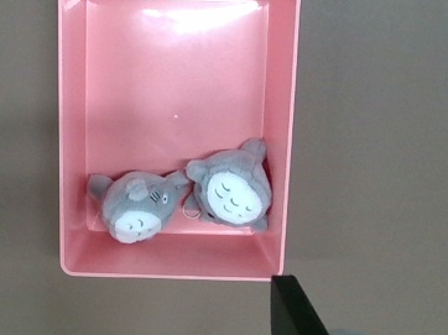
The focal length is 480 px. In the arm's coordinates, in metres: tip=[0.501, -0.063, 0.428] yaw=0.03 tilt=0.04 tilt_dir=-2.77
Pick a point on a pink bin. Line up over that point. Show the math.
Pink bin: at (177, 139)
Where the gripper would land: (163, 113)
Error right in the picture ≈ 0.017 m
Error up in the picture ≈ -0.033 m
Picture right, in the arm's axes = (cos(yaw), sin(yaw)) = (cos(0.03), sin(0.03)) = (1.000, 0.030)
Picture up, in the arm's axes = (-sin(yaw), cos(yaw)) = (-0.030, 1.000)
Move = error right × picture right + error up × picture up = 0.017 × (1.000, 0.030) + (-0.033) × (-0.030, 1.000) = (0.018, -0.032) m
Goal = tip + move = (0.501, -0.063) + (0.018, -0.032) = (0.519, -0.095) m
Distance to move = √(0.018² + (-0.032)²) = 0.037 m
Lined up before moving (within 0.02 m)? 0.037 ≥ 0.02, so no
